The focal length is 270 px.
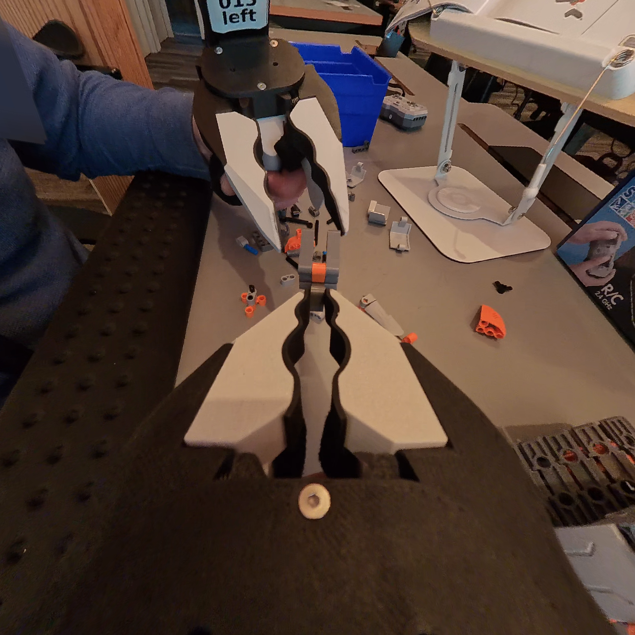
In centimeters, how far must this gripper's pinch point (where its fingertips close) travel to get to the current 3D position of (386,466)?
10.7

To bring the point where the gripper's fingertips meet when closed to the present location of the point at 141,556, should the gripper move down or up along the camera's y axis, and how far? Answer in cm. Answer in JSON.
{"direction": "down", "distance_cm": 5.3}

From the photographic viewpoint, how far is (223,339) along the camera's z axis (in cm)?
23.4

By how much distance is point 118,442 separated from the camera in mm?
162

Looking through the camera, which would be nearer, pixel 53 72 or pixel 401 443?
pixel 401 443

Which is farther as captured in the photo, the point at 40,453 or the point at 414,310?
the point at 414,310

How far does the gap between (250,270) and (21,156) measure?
10.94 inches

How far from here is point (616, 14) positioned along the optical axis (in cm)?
19.8

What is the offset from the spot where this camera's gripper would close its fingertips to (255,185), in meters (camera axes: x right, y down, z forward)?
(-0.040, -0.069, 0.017)

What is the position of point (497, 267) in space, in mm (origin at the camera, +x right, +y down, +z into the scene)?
(216, -60, 319)

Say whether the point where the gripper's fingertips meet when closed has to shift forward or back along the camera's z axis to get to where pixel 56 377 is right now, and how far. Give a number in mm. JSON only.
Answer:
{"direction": "forward", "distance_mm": 31}

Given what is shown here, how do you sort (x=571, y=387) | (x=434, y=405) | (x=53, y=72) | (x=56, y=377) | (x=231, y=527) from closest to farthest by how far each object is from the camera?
(x=231, y=527), (x=434, y=405), (x=56, y=377), (x=571, y=387), (x=53, y=72)

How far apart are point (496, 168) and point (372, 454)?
0.599 metres

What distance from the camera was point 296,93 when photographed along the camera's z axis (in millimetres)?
195

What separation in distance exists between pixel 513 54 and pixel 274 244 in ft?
0.926

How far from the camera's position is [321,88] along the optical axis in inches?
7.59

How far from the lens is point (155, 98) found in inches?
11.02

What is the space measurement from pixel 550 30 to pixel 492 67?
0.046 meters

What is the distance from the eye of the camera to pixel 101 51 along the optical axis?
1.630 ft

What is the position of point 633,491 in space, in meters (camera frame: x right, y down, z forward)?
(0.140, 0.077, 0.118)

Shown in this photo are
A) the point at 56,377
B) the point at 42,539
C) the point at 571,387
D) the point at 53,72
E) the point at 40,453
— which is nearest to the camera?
the point at 42,539

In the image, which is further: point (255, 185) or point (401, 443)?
point (255, 185)

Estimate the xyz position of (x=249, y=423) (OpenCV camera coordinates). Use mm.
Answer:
(-17, 27, 67)

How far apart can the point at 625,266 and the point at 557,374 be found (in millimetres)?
142

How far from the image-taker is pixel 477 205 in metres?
0.378

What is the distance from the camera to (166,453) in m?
0.061

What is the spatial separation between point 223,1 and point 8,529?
32.4 centimetres
